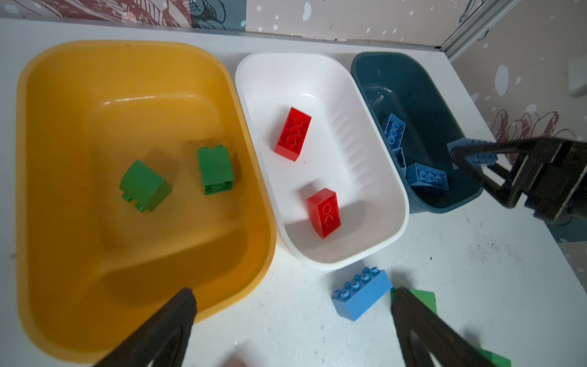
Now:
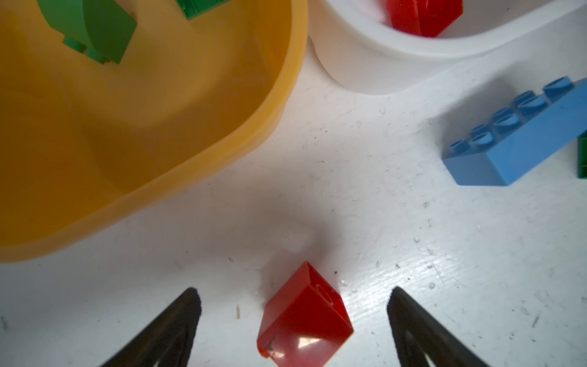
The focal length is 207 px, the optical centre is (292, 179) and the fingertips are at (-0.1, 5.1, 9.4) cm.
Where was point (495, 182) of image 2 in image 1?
[350, 318]
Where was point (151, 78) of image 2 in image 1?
[170, 224]
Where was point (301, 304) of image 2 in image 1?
out of view
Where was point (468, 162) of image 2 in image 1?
[340, 304]
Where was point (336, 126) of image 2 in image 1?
[278, 271]
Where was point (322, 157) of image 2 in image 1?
[267, 290]
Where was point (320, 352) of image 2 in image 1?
out of view
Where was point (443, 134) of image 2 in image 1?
[332, 283]
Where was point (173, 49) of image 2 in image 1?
[190, 209]
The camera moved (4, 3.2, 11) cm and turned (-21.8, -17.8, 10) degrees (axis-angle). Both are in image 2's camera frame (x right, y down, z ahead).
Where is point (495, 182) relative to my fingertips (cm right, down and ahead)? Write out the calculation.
Same point in image 1: (350, 318)
Lens distortion: small
Without the rotation = (350, 318) rotated by (21.8, 17.8, -10) degrees = (430, 218)
Shift in x = 430 − 495 = -65 px
Pixels from centre = 430 − 292 = 138 px
Depth = (focal length × move right − pixels from centre × move ahead) ÷ shift = (207 × 4 − 138 × 11) ÷ (-65) = (828 − 1518) ÷ (-65) = -690 ÷ (-65) = 10.6 cm
Right of the camera = (x − centre x) × depth ÷ focal length = (495 − 292) × 10.6 ÷ 207 = 10.4 cm
Down from the camera = (y − centre y) × depth ÷ focal length = (182 − 179) × 10.6 ÷ 207 = 0.2 cm
From the fingertips = (right, down, depth) − fingertips = (10.4, 0.2, 10.6) − (-0.1, 5.1, 9.4) = (10.5, -4.9, 1.2) cm
Would the fingertips close on that exact spot? no
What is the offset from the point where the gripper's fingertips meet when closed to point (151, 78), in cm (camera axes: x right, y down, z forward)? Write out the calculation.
Same point in image 1: (170, 224)
Lens distortion: small
Without the rotation = (170, 224) rotated by (21.8, 17.8, -10) degrees = (249, 156)
Shift in x = 249 − 151 = 98 px
Pixels from centre = 249 − 292 = -43 px
Depth = (focal length × move right − pixels from centre × move ahead) ÷ shift = (207 × 4 − (-43) × 11) ÷ 98 = (828 − (-473)) ÷ 98 = 1301 ÷ 98 = 13.3 cm
Right of the camera ≈ -9.1 cm
Down from the camera ≈ -6.1 cm
From the fingertips = (right, down, depth) − fingertips = (-9.1, -6.1, 13.3) − (-0.1, 5.1, 9.4) = (-9.0, -11.2, 3.9) cm
Would the fingertips close on that exact spot? no
